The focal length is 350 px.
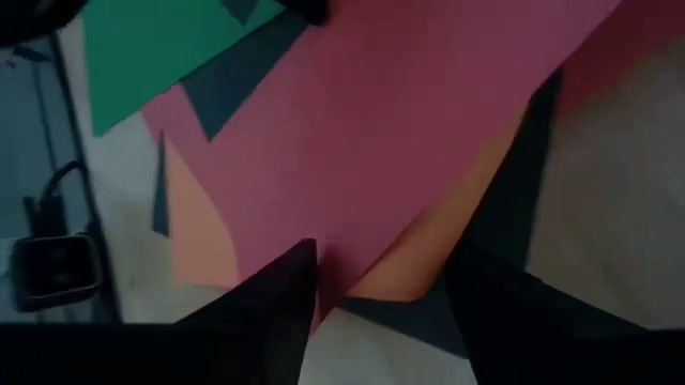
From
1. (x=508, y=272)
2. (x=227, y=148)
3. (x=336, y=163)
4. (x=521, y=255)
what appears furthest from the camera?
(x=227, y=148)

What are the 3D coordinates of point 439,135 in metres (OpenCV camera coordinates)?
(0.036, -0.022, 0.131)

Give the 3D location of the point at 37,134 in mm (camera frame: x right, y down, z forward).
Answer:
(-318, -62, 358)

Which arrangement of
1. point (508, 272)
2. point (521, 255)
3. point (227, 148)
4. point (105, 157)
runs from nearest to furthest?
point (508, 272)
point (521, 255)
point (227, 148)
point (105, 157)

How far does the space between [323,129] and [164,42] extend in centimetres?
15.7

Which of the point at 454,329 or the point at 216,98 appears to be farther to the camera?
the point at 216,98

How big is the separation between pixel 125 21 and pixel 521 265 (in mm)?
315

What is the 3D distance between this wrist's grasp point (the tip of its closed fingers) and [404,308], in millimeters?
42

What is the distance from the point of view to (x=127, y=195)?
26.0cm

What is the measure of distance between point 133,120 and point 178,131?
60mm

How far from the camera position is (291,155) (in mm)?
171

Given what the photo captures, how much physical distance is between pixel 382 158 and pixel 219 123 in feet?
0.362

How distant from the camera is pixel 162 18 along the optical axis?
24.0 cm

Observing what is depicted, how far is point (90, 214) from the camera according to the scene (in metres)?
0.283

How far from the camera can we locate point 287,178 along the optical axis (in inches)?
6.77

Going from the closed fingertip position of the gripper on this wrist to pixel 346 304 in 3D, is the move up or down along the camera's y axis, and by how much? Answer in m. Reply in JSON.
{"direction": "down", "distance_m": 0.030}

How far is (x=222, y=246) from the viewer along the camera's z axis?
19.7 centimetres

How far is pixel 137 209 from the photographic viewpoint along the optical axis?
0.253m

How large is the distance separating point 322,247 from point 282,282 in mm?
82

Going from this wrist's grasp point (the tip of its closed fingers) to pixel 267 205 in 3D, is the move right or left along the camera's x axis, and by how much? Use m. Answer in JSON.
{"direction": "left", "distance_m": 0.049}

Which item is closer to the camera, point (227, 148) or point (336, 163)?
point (336, 163)

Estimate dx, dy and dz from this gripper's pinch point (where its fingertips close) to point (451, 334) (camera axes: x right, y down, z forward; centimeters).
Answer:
(2.9, 3.3, 1.8)

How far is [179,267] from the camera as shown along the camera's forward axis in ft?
0.726

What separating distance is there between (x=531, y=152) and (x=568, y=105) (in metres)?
0.018

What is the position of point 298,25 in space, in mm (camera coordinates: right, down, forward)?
(-22, -85, 174)

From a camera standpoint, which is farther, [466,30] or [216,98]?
[216,98]

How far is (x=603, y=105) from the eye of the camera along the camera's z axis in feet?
0.349
